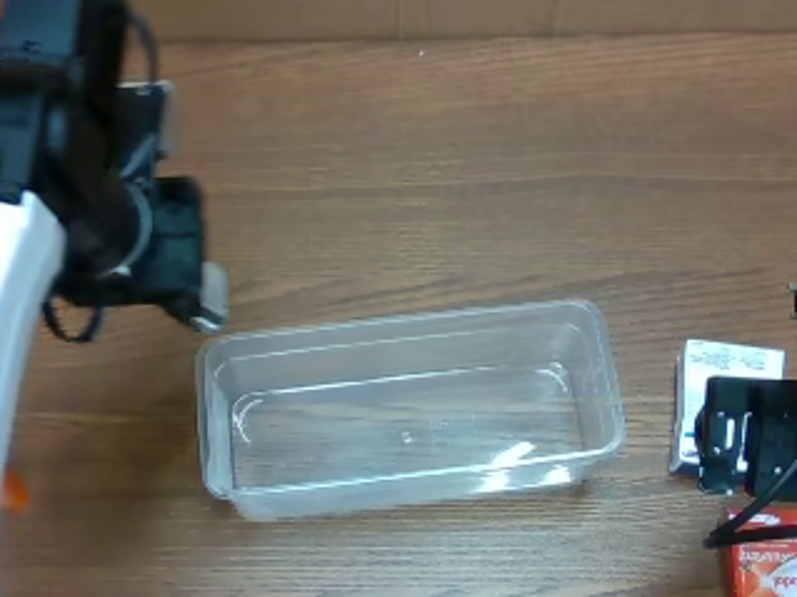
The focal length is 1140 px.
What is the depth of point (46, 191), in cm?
47.2
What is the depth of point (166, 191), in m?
0.643
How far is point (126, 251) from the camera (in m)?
0.610
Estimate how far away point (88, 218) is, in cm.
55.9
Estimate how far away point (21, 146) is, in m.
0.458
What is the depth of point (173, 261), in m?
0.637
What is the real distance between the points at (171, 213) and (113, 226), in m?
0.060
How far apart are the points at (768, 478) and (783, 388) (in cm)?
5.0
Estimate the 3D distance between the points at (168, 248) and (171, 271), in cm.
1.3
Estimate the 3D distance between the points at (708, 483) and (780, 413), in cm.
5.7
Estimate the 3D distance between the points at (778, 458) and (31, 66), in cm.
42.5
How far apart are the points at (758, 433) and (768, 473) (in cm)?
2.3
